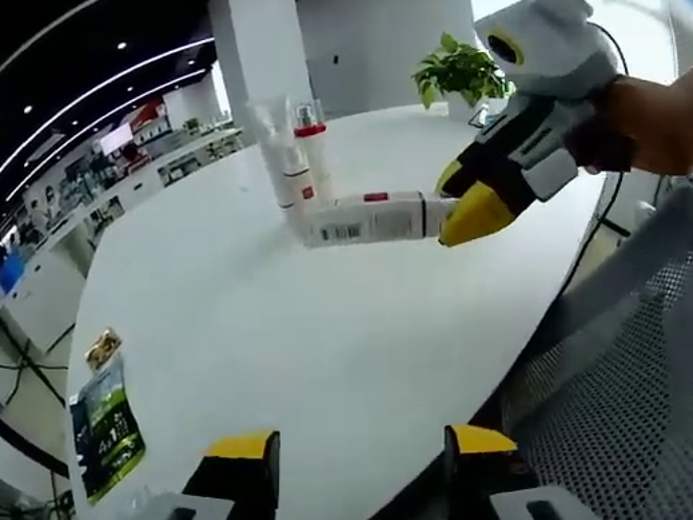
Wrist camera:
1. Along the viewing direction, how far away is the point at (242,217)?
About 45.3 centimeters
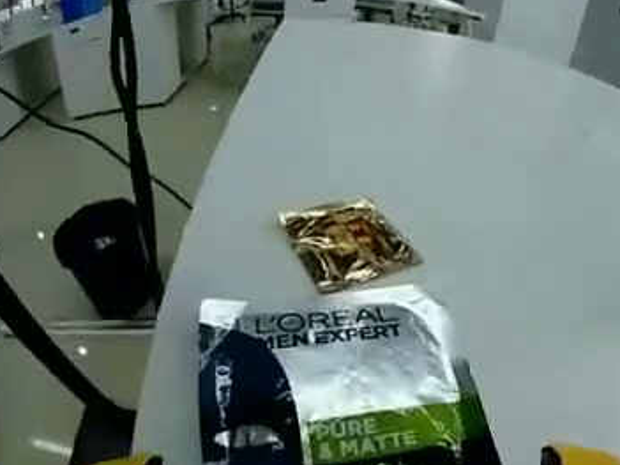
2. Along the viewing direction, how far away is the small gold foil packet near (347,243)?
About 20.1 centimeters
